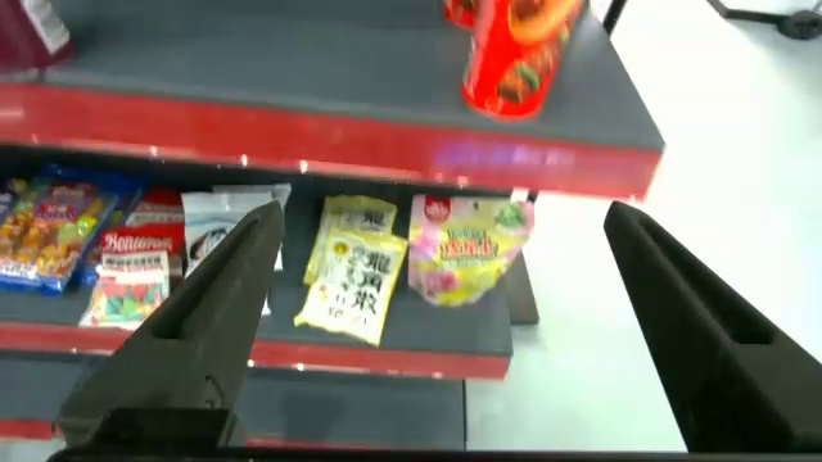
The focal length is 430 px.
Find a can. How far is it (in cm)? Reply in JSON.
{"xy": [523, 27], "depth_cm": 25.5}
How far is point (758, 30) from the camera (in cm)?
248.2
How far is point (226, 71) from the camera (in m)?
0.316
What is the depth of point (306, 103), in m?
0.295
